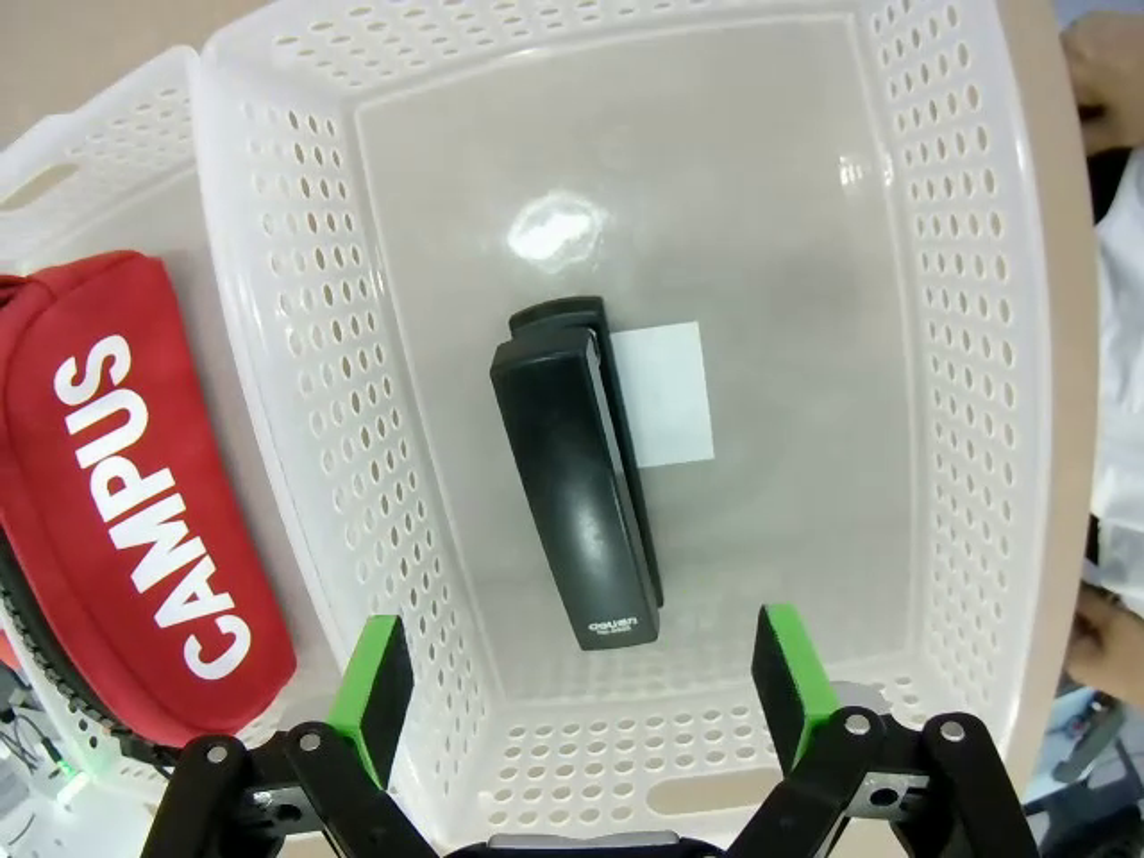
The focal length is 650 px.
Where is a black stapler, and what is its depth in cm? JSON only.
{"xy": [576, 499], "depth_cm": 19.0}
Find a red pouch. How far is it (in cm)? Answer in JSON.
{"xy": [134, 521], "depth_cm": 21.3}
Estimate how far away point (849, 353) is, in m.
0.21
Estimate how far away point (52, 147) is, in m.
0.16
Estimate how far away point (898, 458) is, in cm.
22.3
